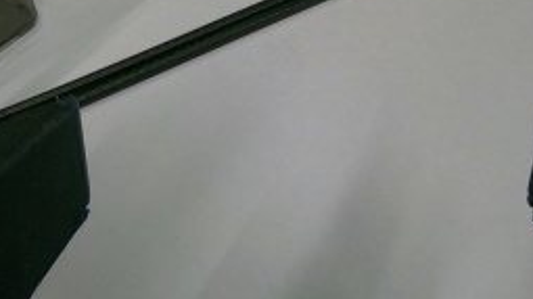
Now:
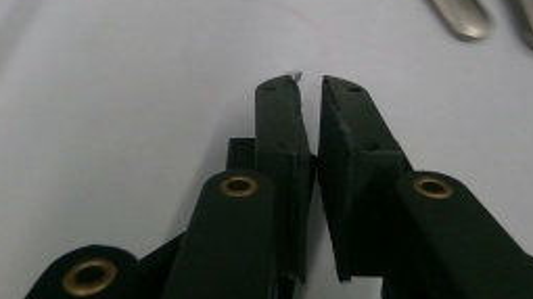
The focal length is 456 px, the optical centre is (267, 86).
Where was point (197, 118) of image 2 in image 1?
out of view
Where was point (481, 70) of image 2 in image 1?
out of view
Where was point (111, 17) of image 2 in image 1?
out of view
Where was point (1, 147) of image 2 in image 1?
out of view
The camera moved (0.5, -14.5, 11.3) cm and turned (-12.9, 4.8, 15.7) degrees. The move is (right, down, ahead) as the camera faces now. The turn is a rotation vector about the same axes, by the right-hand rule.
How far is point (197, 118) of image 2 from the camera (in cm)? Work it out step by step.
Match in image 1: out of view, so can't triangulate
Depth: about 12.1 cm
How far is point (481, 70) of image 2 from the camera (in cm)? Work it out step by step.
Match in image 1: out of view, so can't triangulate
Depth: about 12.8 cm
